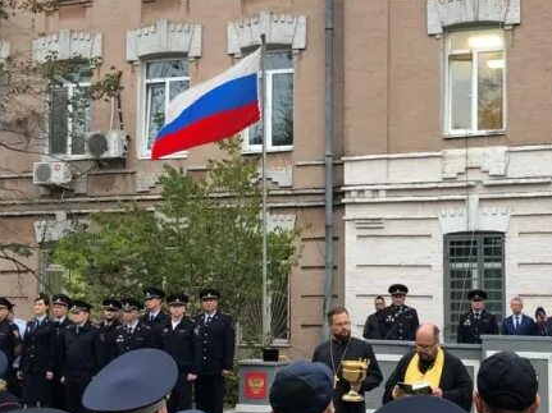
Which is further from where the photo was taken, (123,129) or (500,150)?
(123,129)

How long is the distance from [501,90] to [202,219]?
5.95m

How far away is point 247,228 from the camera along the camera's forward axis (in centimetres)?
1656

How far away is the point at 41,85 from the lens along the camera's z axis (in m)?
20.1

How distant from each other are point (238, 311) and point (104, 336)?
2.78 meters

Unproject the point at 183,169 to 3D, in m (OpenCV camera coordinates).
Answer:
(-1.82, -0.73, 18.83)

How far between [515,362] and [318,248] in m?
14.4

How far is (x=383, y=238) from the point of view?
17.3m

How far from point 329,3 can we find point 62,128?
651 cm

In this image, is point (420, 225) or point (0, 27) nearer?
point (420, 225)

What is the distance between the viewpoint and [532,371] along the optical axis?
377 centimetres

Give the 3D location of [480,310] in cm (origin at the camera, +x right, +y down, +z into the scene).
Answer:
(331, 168, 1495)

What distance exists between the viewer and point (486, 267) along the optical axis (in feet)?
54.6

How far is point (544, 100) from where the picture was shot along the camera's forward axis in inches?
651

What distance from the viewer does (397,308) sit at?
1503 centimetres

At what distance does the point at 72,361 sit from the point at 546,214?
830cm

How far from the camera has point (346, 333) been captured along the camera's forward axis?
10.7 metres

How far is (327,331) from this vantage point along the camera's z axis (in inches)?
694

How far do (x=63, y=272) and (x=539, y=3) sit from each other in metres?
11.0

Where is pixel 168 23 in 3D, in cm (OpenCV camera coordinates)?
(-222, -381, 1986)
